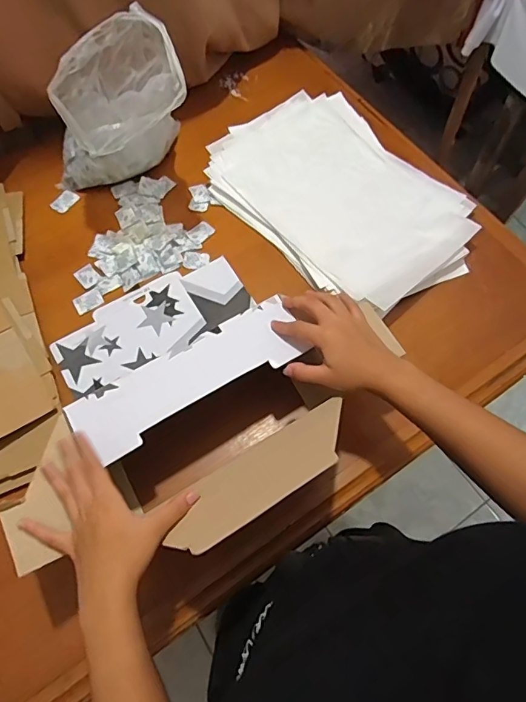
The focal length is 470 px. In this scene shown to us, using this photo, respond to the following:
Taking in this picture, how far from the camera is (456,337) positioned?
2.197 feet

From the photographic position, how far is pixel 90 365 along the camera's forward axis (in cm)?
64.6

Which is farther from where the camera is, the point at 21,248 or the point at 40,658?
the point at 21,248

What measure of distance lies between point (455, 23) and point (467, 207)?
1.871 feet

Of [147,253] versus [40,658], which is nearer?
[40,658]

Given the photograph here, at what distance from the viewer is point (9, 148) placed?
0.822 m

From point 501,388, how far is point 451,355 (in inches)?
3.06

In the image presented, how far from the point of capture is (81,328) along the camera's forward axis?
26.28 inches

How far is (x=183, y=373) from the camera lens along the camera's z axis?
532 mm

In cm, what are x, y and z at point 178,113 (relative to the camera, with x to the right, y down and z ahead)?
(-14.8, -41.8, 83.3)

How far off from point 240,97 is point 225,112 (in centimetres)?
4.8

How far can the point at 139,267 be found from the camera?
2.300 ft

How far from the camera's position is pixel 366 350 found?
1.602 ft

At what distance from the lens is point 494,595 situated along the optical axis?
39.1cm

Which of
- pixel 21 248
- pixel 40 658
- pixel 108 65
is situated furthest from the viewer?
pixel 21 248

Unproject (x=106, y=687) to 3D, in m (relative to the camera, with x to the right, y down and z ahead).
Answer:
(-0.114, 0.246, 0.348)

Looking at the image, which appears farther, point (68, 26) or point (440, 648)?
point (68, 26)

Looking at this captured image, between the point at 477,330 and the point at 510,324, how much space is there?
1.89 inches

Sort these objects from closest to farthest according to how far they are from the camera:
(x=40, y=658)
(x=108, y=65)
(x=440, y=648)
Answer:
(x=440, y=648) < (x=40, y=658) < (x=108, y=65)

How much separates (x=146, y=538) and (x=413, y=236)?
0.542 meters

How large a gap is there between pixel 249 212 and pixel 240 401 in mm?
306

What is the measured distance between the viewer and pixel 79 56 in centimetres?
56.5

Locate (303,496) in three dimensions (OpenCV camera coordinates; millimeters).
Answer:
(51, 181, 590)
